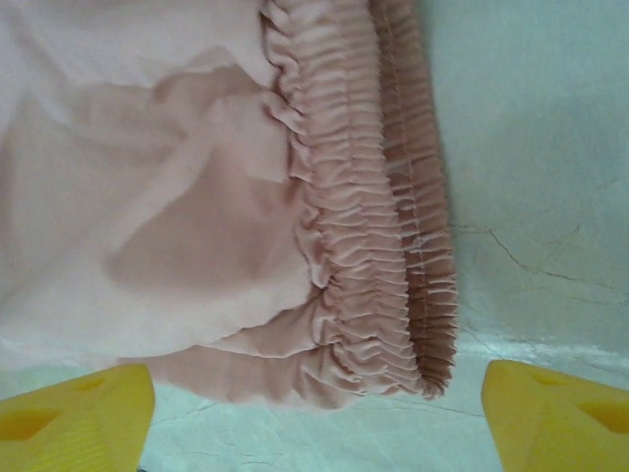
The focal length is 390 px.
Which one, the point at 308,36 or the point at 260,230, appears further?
the point at 260,230

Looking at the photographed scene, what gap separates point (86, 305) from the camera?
173 millimetres

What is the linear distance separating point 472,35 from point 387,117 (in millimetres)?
34

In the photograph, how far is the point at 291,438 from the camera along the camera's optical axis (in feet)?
0.626

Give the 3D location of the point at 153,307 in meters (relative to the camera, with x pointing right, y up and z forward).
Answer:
(-0.063, -0.028, 0.156)

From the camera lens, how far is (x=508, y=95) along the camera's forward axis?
115mm

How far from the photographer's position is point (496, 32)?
113 millimetres

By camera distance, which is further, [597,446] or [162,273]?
[162,273]

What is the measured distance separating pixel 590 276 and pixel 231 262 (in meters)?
0.118

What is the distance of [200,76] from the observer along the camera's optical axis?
0.523ft

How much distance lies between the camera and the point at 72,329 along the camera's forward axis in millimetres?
186

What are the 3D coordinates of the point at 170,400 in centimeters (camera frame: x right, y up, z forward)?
(-8.6, -10.1, 23.8)

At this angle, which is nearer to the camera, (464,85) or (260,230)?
(464,85)

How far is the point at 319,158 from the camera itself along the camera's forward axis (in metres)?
0.124

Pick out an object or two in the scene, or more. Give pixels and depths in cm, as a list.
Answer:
- waistband (378, 197): 11.3 cm

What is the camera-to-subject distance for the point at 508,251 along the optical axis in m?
0.124

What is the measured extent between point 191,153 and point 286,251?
2.38 inches

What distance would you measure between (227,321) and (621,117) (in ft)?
0.469
